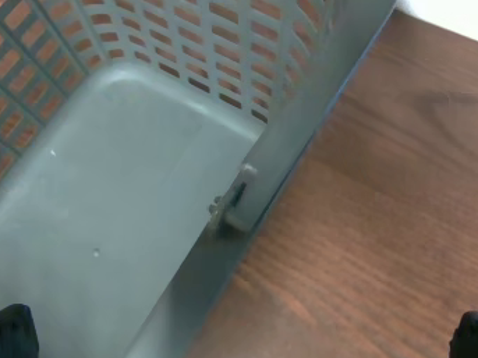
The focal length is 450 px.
### Am I, at my fingertips, closer than 30 centimetres to the grey basket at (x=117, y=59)? (Y/N)
N

